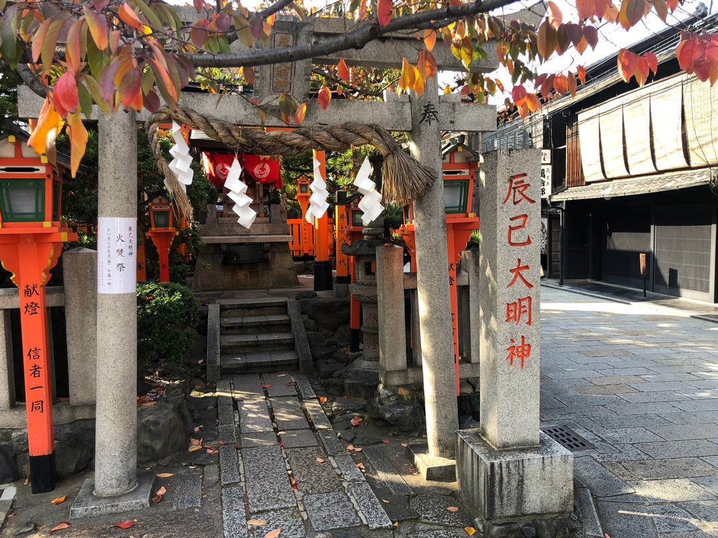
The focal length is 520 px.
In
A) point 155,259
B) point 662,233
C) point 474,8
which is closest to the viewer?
point 474,8

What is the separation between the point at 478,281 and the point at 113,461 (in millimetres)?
4951

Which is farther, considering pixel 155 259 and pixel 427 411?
pixel 155 259

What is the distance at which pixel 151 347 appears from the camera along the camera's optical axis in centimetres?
704

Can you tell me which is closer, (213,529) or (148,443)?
(213,529)

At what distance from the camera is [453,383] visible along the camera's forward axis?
18.4 feet

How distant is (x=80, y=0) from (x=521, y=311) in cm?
413

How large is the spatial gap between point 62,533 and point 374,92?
720cm

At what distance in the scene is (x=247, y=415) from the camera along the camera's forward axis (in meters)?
7.13

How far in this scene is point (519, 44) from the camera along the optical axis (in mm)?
4710

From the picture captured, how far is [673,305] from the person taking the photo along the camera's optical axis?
605 inches

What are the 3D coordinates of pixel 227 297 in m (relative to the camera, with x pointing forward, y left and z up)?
(11.84, 2.98, -0.64)

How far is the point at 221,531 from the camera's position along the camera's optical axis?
14.6 feet

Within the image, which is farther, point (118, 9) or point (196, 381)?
point (196, 381)

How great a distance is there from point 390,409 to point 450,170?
3182 millimetres

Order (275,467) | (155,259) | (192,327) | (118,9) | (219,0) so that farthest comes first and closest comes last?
(155,259)
(192,327)
(275,467)
(219,0)
(118,9)

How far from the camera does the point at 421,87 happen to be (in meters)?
4.45

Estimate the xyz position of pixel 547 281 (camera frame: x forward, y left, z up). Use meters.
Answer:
(22.92, -8.25, -0.57)

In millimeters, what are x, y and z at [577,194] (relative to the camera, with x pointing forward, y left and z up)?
(19777, -8229, 2831)

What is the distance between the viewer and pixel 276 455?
5.94m

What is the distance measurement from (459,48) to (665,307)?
527 inches

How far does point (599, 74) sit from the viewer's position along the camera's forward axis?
20073 millimetres

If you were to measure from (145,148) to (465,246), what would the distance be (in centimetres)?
515
